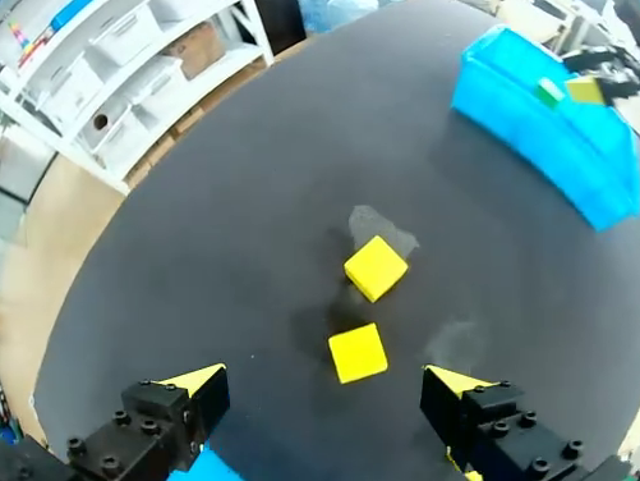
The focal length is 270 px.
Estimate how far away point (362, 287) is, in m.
0.18
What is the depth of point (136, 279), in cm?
22.2
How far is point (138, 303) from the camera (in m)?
0.22
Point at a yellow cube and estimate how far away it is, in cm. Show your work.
Pixel: (358, 352)
Edges: (333, 361), (382, 346)
Size in the image = sqrt((382 - 333)^2 + (361 - 346)^2) = 51 px
Actual size: about 3.2 cm
Depth = focal length * actual size / size in the image = 270 * 3.2 / 51 = 16.9 cm
